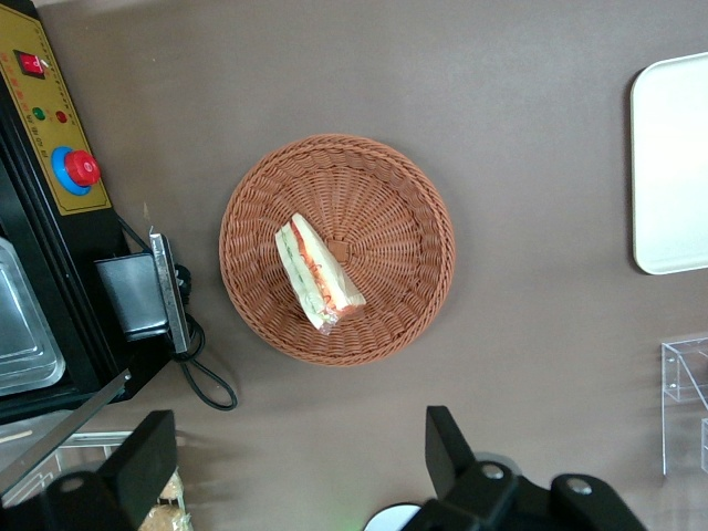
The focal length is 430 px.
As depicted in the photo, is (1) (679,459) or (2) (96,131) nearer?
(2) (96,131)

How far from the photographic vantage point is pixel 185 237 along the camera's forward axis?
0.590 metres

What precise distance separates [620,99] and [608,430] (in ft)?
1.543

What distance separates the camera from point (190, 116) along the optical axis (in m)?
0.550

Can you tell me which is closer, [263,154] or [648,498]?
[263,154]

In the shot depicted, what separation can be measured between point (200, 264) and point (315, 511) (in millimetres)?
441

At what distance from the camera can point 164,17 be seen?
0.522m

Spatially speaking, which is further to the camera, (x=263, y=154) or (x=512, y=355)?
(x=512, y=355)

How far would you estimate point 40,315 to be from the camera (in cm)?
50.1

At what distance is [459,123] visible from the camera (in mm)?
540

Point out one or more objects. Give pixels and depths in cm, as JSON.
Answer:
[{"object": "basket", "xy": [386, 188], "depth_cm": 55.3}, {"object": "sandwich", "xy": [315, 273], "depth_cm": 49.9}]

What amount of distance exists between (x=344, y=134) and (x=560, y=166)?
28.0 cm

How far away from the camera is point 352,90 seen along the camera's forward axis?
535 millimetres

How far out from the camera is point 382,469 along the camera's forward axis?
26.50 inches

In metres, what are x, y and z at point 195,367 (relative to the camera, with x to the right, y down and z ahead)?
(-0.242, 0.144, 0.639)

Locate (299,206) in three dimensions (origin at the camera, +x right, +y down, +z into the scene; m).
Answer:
(-0.075, -0.085, 0.559)

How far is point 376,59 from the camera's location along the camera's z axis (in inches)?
20.66

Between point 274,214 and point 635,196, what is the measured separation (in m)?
0.469
